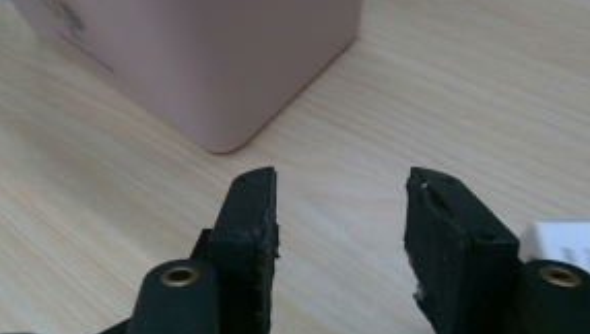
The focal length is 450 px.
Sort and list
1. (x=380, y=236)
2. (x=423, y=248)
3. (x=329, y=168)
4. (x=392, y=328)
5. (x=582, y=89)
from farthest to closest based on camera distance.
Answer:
(x=582, y=89) > (x=329, y=168) > (x=380, y=236) > (x=392, y=328) > (x=423, y=248)

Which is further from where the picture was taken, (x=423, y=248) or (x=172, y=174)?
(x=172, y=174)

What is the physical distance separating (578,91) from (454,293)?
0.841 ft

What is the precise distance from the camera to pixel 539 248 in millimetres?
126

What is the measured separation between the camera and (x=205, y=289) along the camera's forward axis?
0.220 feet

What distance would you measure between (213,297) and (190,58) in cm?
15.4

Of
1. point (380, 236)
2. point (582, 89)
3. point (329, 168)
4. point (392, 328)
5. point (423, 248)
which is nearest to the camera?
point (423, 248)

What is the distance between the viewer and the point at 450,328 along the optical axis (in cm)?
7.8

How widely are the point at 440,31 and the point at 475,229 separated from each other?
267mm

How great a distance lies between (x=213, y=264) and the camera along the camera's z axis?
76 millimetres

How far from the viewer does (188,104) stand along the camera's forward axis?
0.230 meters

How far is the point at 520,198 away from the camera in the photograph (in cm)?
23.6

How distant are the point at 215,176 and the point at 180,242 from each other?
0.141ft

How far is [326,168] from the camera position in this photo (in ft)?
0.835

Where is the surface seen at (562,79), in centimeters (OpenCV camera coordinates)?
(16.9, -5.5, 28.0)

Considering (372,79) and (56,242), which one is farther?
(372,79)

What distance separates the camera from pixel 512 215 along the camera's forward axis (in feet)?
0.758

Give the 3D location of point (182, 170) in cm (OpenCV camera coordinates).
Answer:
(-6.5, 0.2, 26.0)

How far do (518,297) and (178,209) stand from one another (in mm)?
201

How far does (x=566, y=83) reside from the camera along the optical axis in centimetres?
27.9

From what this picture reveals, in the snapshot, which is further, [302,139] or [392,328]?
[302,139]

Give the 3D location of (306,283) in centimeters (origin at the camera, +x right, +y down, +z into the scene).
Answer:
(0.6, 5.7, 21.8)

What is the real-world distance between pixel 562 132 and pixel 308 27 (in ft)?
0.522
